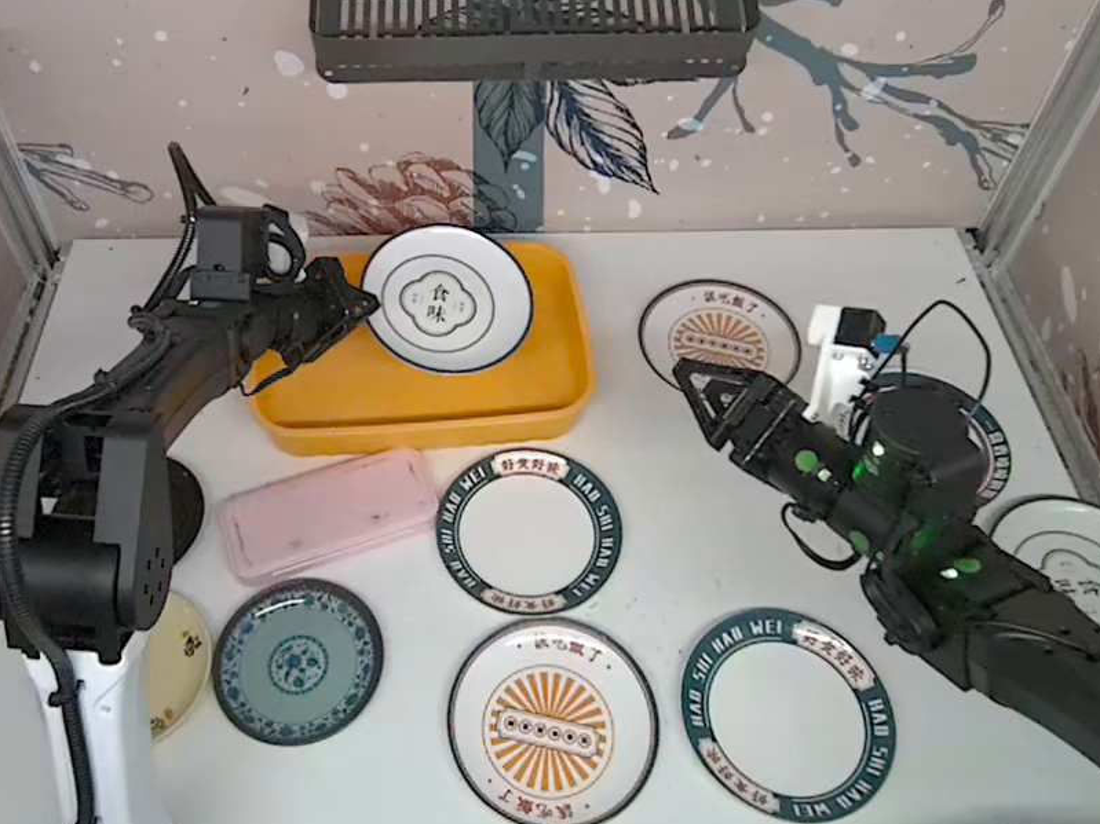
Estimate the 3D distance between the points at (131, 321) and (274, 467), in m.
0.294
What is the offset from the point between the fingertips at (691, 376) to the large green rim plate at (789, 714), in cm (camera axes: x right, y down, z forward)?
9.7, 29.3, 6.0
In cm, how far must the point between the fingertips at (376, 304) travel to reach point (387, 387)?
9.0
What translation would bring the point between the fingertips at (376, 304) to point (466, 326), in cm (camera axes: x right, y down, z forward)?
9.0, 2.2, 0.6
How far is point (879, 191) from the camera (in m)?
1.216
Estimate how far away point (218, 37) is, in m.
1.065
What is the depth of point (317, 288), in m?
0.916
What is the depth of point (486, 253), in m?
1.062
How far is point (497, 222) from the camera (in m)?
1.254
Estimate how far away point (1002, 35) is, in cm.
105.5
